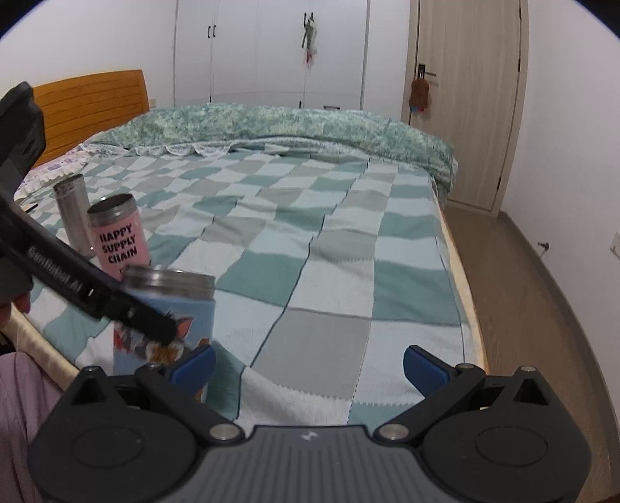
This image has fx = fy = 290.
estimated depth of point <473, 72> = 145.3 cm
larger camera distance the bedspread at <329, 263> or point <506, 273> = Point <506, 273>
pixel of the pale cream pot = Not in this picture
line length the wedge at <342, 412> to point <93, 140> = Wedge not visible
